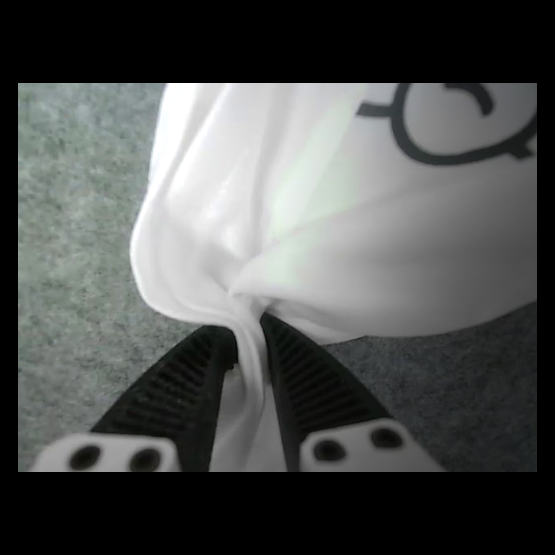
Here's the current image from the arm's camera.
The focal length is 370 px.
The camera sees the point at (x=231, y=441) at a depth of 13 centimeters.
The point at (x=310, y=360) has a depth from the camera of 10 centimeters.
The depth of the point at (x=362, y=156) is 10 centimeters.
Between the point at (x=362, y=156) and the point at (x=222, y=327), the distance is 6 centimeters.
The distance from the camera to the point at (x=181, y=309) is 11 centimeters.
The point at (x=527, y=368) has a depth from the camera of 12 centimeters.
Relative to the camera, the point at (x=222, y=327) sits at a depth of 12 centimeters.
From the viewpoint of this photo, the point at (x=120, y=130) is 10 centimeters away.
